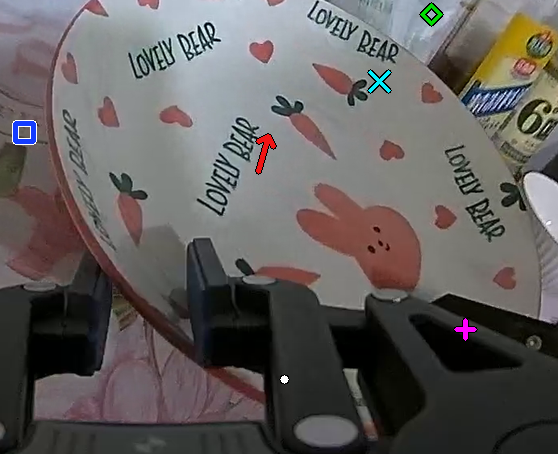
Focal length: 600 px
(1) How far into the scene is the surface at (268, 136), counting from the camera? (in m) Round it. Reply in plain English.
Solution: It's about 0.23 metres away.
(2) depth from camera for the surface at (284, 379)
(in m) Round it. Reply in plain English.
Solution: Approximately 0.08 metres.
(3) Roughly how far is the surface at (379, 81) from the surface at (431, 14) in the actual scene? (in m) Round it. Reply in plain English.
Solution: Approximately 0.22 metres.
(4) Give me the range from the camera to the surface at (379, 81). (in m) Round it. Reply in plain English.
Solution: 0.27 metres or so.
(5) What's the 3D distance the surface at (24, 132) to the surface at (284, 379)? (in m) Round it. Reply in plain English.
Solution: 0.27 metres or so.
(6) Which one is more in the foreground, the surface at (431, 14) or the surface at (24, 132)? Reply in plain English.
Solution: Going with the surface at (24, 132).
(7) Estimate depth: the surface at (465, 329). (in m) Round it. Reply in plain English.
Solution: Roughly 0.10 metres from the viewpoint.
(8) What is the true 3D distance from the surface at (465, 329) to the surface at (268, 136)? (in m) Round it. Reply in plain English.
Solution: approx 0.14 metres
